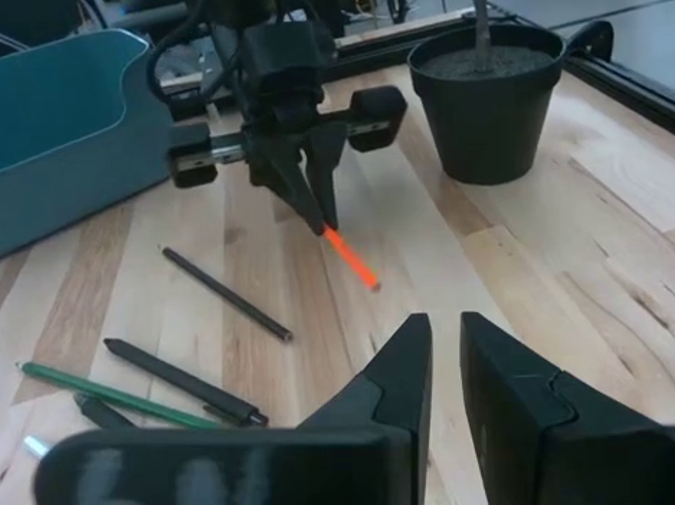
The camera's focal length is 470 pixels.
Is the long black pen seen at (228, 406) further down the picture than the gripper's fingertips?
Yes
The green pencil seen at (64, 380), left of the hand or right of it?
Left
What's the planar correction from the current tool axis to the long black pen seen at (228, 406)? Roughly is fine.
Left by 4 in and down by 5 in
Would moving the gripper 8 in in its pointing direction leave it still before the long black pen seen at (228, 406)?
No
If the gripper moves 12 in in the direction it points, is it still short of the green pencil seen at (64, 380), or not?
No
